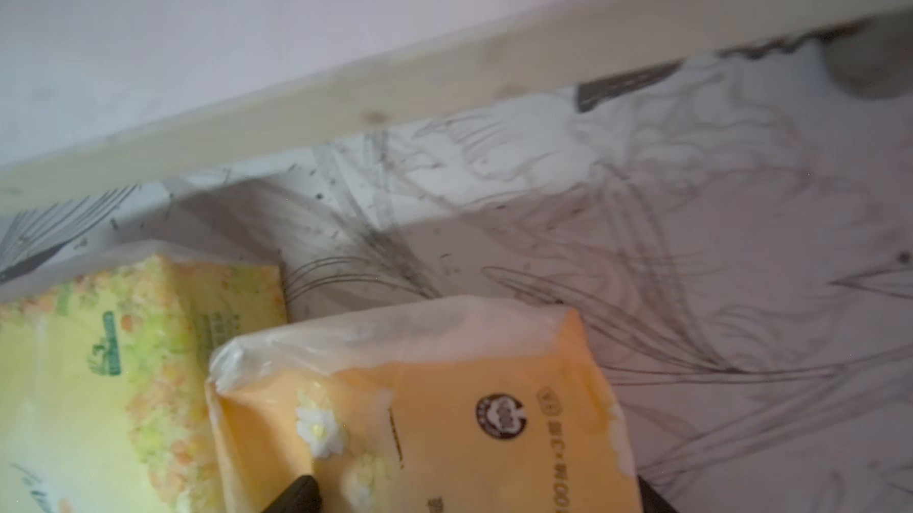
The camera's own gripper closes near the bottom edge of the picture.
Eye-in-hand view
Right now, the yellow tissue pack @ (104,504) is 4.0 inches from the gripper tips.
